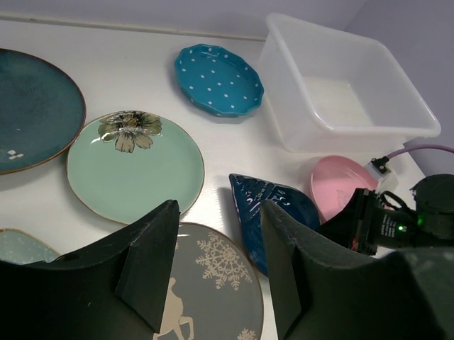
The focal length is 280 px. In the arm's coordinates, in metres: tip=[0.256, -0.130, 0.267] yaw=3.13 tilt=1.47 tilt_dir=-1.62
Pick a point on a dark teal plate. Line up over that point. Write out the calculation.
Dark teal plate: at (41, 100)
Where the gripper would land: (150, 289)
Gap right in the image: about -0.199 m
Gap up in the image: about 0.244 m
Image right, in the arm's axes = (cos(yaw), sin(yaw)) = (cos(3.13), sin(3.13)) = (-1.000, 0.012)
Image up, in the arm's axes = (-sin(yaw), cos(yaw)) = (-0.012, -1.000)
Move = gap right * image right + gap up * image up = -0.199 * (-1.000, 0.012) + 0.244 * (-0.012, -1.000) = (0.196, -0.246) m
Target = tip + move = (0.256, -0.130) + (0.196, -0.246) = (0.452, -0.376) m
Length of the move = sqrt(0.196^2 + (-0.246)^2) = 0.315 m
Lined up already (within 0.02 m)? 0.315 >= 0.02, so no
